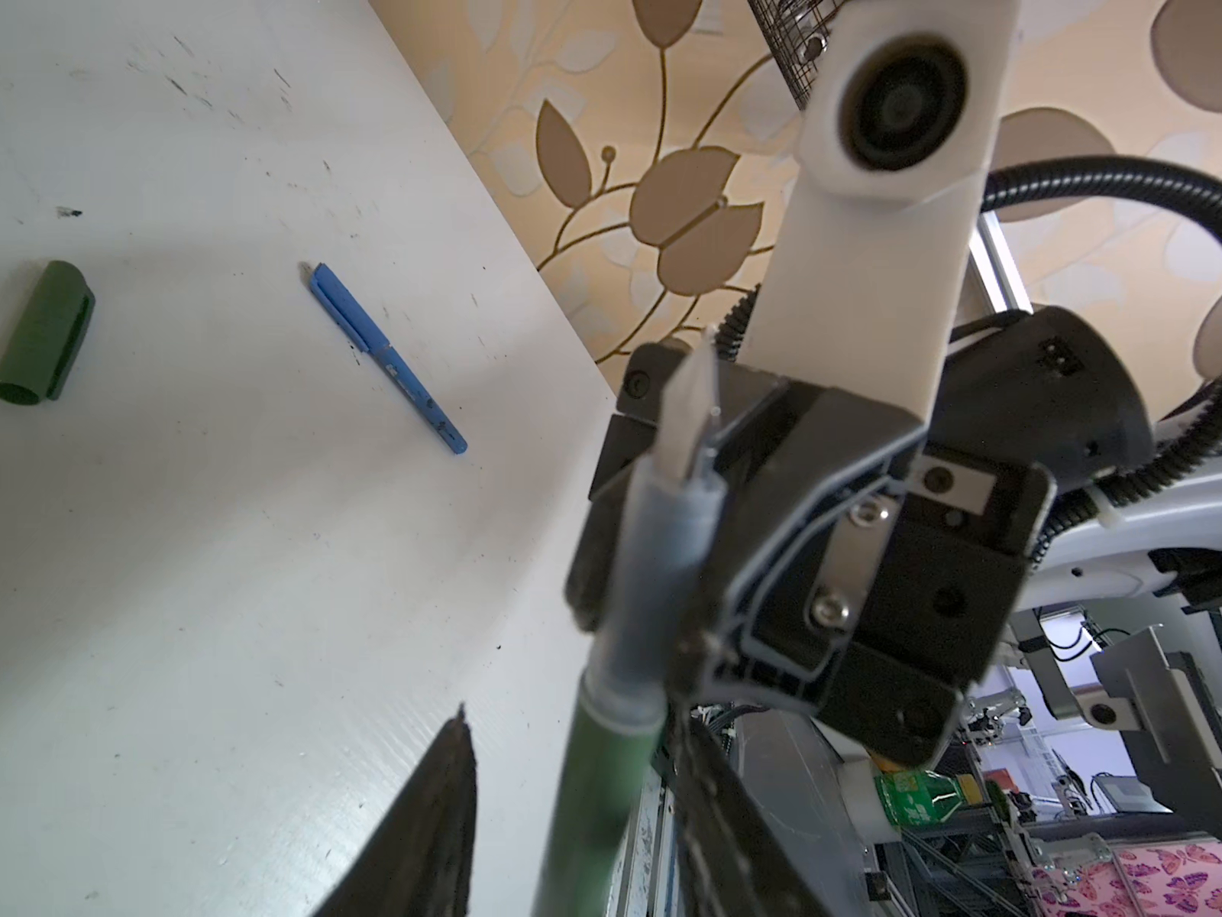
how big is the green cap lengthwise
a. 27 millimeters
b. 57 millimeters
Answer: b
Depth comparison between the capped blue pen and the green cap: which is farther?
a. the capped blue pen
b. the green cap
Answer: a
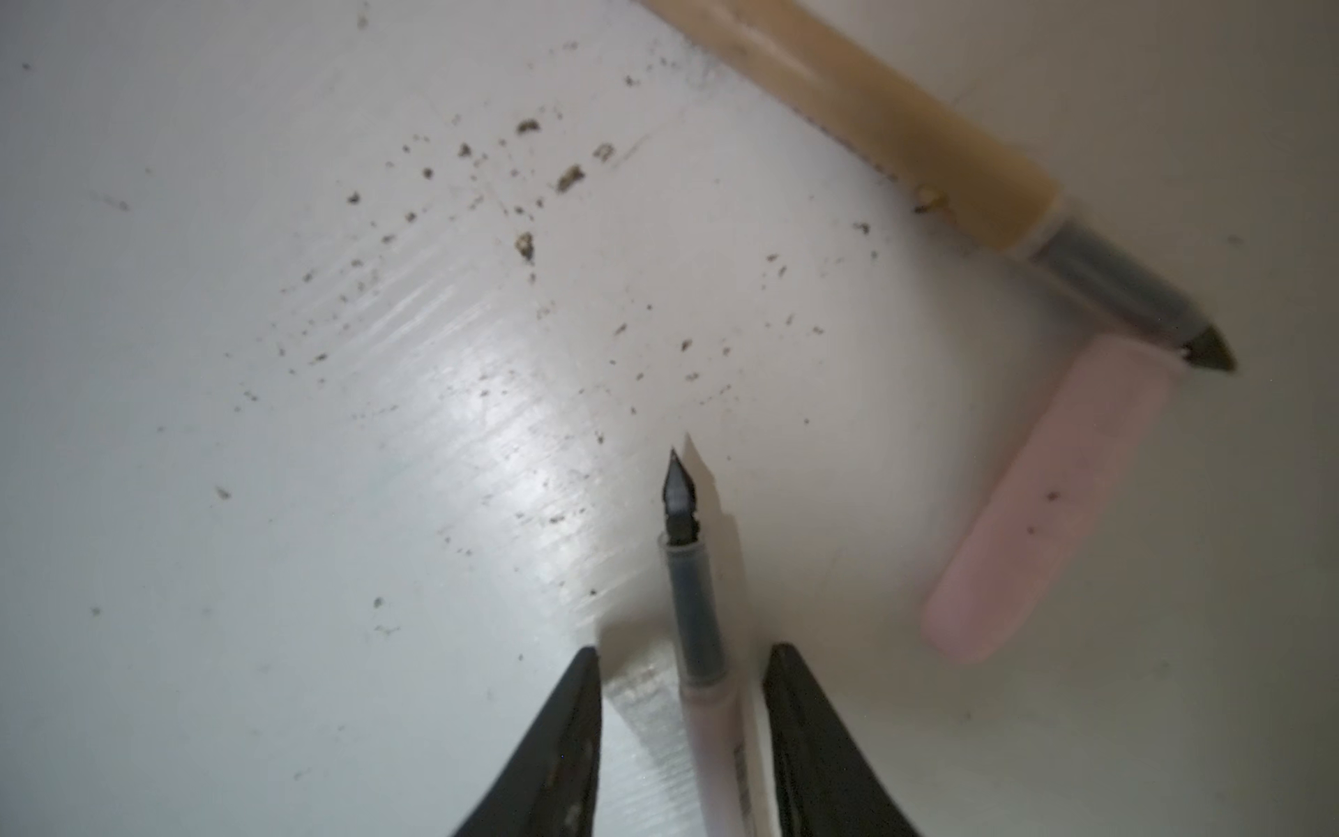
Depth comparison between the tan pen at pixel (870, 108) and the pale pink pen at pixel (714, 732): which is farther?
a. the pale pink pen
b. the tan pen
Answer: a
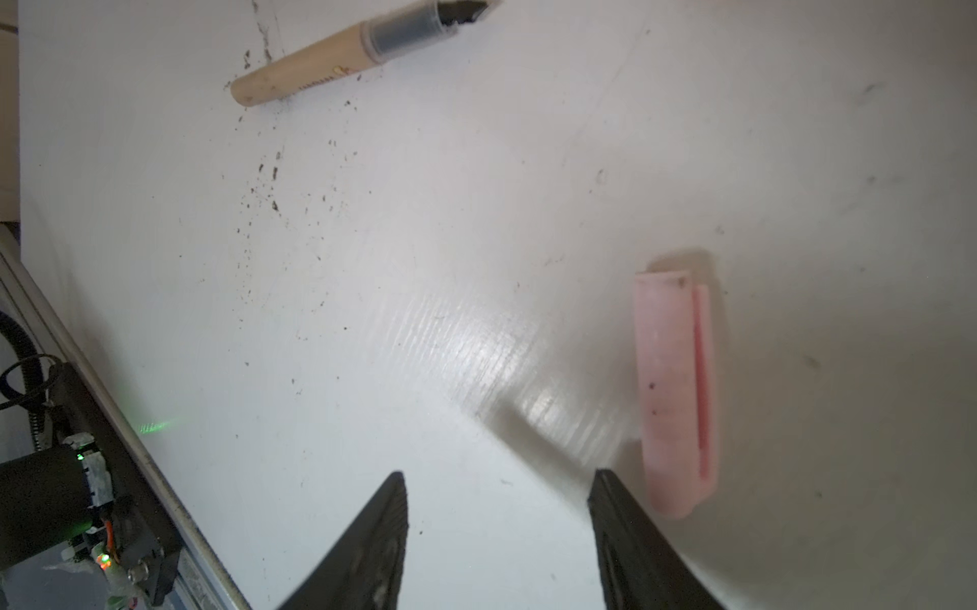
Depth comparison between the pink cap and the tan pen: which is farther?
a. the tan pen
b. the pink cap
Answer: a
